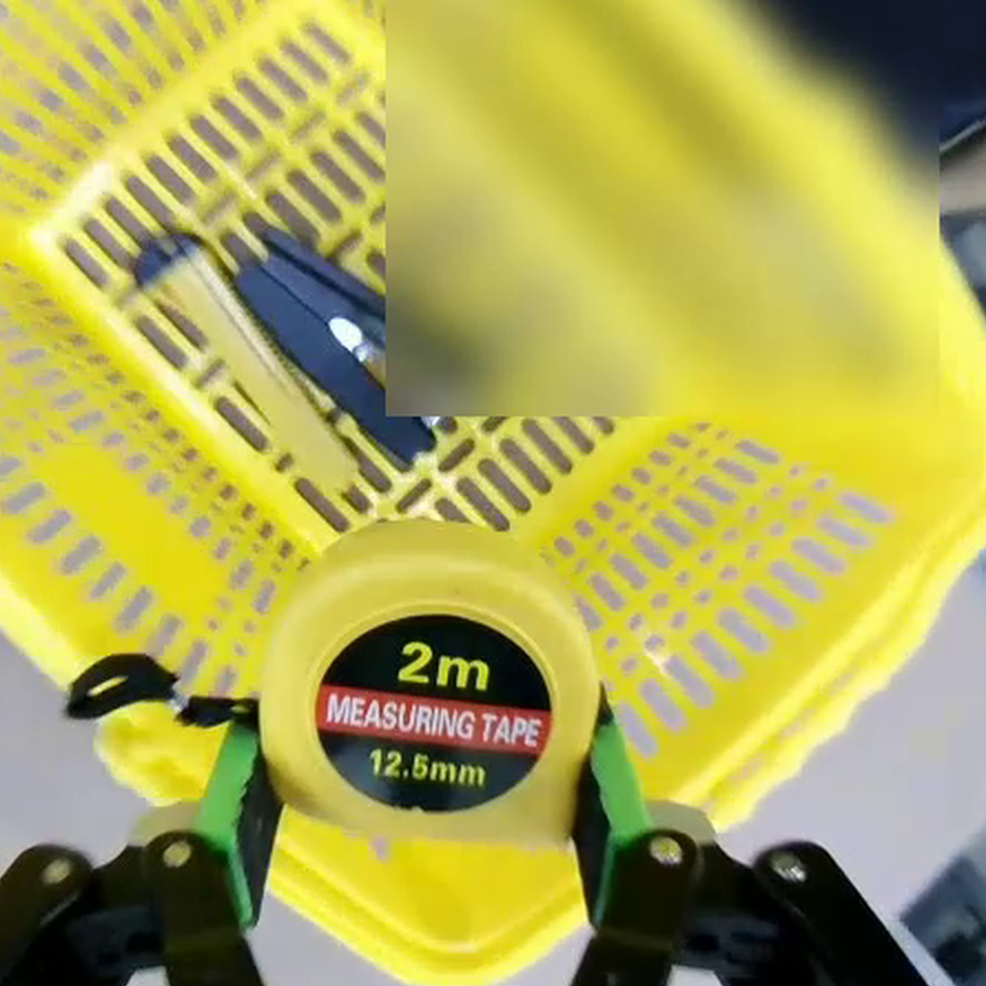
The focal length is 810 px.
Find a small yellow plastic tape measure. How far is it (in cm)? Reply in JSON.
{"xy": [428, 690], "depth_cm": 11.9}
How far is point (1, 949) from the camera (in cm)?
7.7
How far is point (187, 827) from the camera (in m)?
0.11
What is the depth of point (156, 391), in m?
0.35
